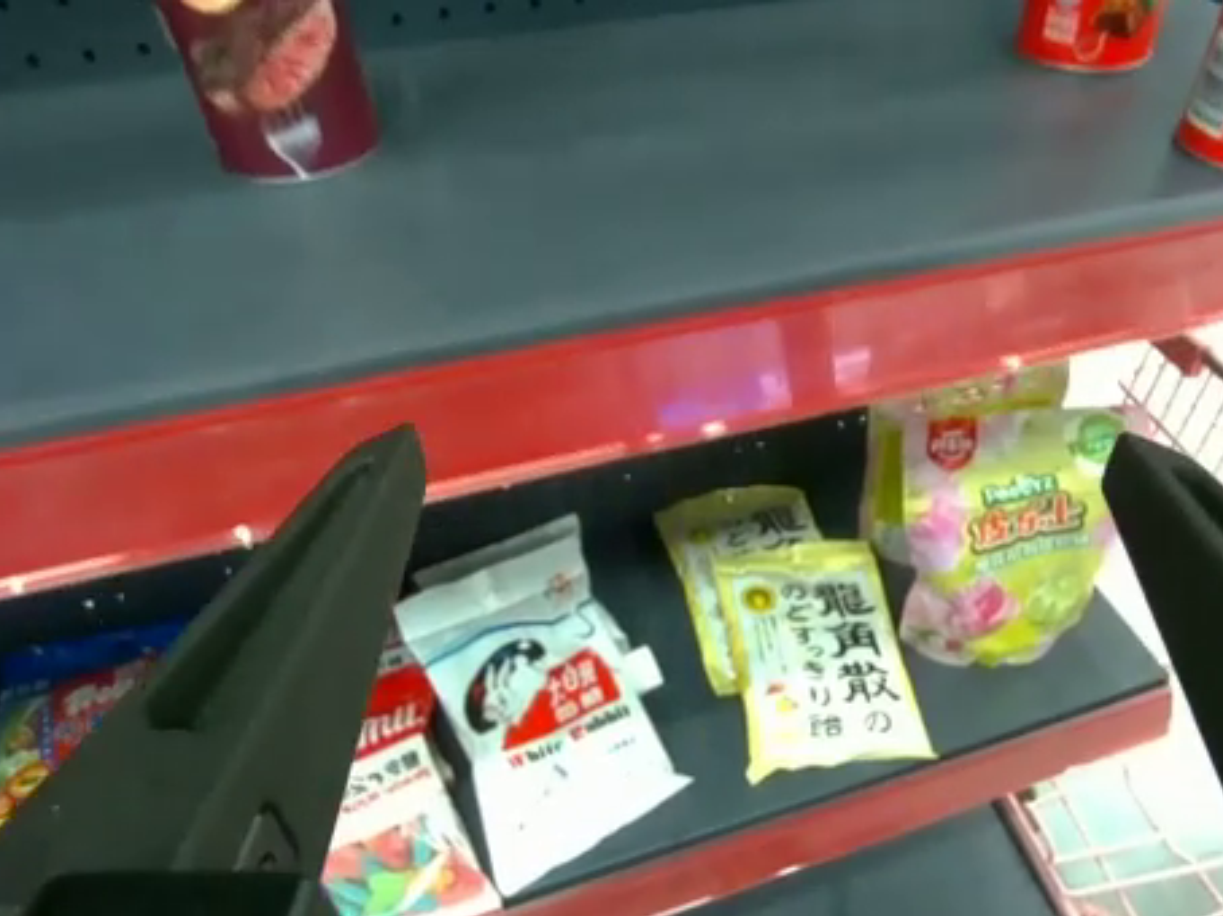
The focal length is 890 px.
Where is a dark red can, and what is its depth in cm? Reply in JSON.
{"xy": [265, 49], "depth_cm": 32.5}
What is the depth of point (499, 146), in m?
0.378
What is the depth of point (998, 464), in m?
0.593
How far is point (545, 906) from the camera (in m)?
0.563
